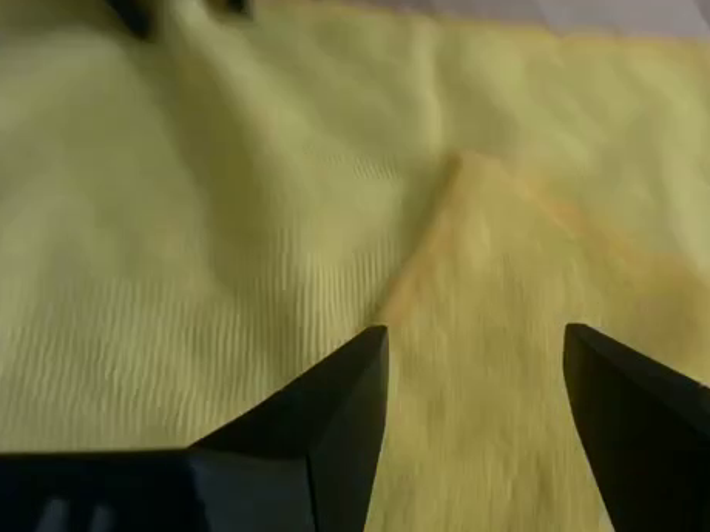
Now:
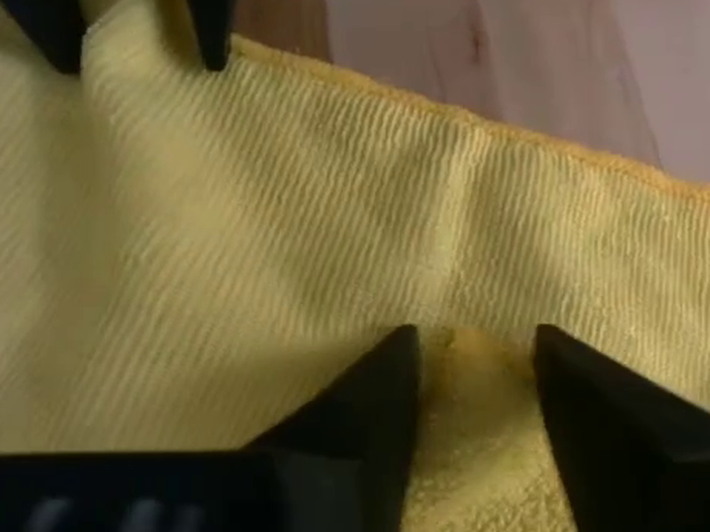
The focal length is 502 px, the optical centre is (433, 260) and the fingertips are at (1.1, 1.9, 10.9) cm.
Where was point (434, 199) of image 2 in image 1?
[419, 79]
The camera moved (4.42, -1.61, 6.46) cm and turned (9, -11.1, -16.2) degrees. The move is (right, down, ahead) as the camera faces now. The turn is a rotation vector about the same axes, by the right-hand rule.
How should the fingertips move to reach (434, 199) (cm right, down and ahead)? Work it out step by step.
Same point in image 1: (419, 79)
Lens distortion: small
Corrected for the turn = (419, 79) rotated by (-9, 11.1, 16.2) degrees = (554, 177)
Parallax in x = 554 - 434 = 120 px
Pixels from centre = 554 - 433 = 121 px
Depth = (focal length * move right - pixels from centre * move ahead) / parallax = (502 * 4.42 - 121 * 6.46) / 120 = (2218.84 - 781.66) / 120 = 1437.18 / 120 = 12.0 cm
Right of the camera = (x - centre x) * depth / focal length = (434 - 433) * 12.0 / 502 = 0.0 cm
Down from the camera = (y - centre y) * depth / focal length = (199 - 260) * 12.0 / 502 = -1.5 cm
Offset = (right, down, depth) - fingertips = (0.0, -1.5, 12.0) - (1.1, 1.9, 10.9) = (-1.1, -3.4, 1.1) cm
Is that point where the fingertips would close? no
